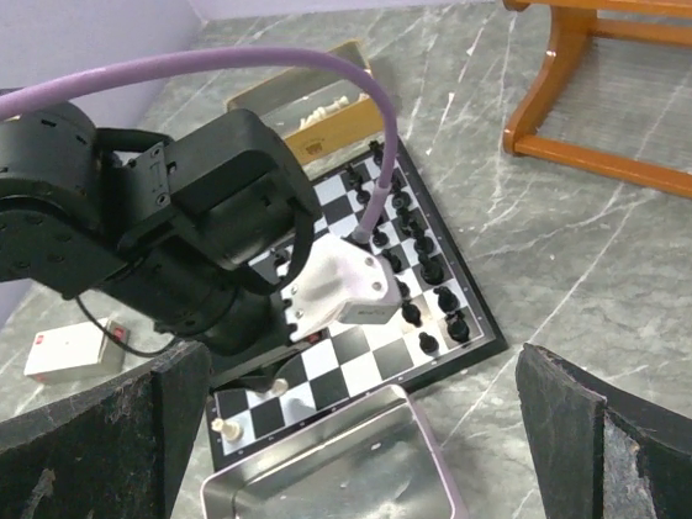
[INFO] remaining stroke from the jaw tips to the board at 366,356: 184 mm
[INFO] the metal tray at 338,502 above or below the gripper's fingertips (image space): below
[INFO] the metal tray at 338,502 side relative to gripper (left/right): left
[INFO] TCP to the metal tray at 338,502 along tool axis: 70 mm
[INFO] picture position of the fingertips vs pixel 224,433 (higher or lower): higher
